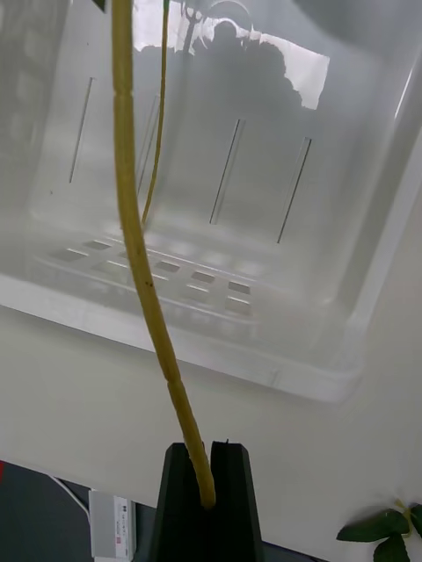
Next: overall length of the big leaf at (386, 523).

Looks like 0.057 meters.

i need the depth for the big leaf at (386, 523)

The camera is 0.284 meters from the big leaf at (386, 523).

